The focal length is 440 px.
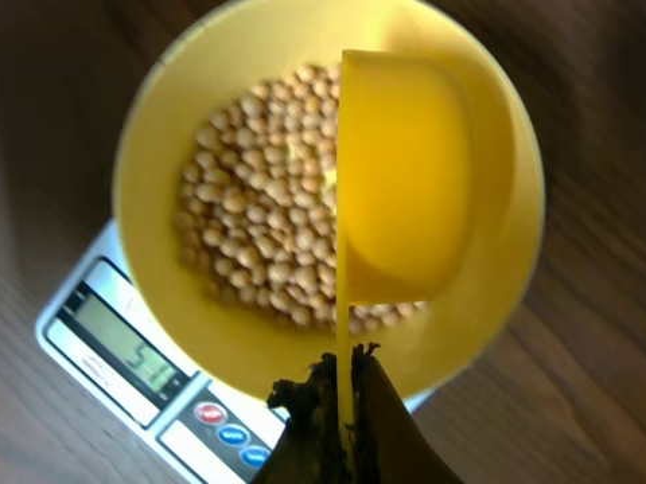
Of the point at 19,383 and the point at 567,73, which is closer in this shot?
the point at 567,73

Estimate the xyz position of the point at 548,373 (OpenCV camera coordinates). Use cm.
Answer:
(10.6, 6.2, 20.2)

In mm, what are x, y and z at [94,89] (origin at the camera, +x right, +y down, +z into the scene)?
(-108, -73, 208)

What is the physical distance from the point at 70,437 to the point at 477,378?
8.21 inches

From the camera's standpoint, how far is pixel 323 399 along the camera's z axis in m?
0.080

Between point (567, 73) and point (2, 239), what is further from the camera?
point (2, 239)

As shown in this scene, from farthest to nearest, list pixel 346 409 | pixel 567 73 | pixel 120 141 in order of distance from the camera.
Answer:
pixel 120 141 > pixel 567 73 > pixel 346 409

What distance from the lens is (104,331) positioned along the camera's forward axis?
202 mm

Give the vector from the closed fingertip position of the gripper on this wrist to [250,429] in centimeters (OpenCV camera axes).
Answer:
(-3.5, 5.1, 10.4)

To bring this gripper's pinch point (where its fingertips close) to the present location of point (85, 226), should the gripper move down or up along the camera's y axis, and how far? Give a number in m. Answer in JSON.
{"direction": "up", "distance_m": 0.042}

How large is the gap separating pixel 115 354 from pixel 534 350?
0.640ft

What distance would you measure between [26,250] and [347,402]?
0.688 feet

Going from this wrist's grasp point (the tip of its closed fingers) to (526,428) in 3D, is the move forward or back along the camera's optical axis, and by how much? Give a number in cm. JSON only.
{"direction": "forward", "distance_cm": 11.1}

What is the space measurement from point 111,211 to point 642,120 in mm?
248

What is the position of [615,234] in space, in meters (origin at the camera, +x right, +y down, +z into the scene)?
(0.133, -0.003, 0.193)

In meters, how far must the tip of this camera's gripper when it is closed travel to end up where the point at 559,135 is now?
0.163

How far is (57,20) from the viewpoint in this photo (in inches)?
8.12

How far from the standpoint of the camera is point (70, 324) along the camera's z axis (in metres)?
0.203

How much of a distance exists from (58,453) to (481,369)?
0.220 m

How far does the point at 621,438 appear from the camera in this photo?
7.95 inches

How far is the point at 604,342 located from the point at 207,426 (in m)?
0.188

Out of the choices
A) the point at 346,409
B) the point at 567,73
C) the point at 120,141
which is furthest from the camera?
the point at 120,141

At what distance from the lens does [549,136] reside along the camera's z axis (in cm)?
19.1

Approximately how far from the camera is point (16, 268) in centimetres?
22.1

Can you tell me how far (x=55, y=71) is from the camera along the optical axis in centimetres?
20.9

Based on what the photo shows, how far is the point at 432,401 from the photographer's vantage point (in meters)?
0.209
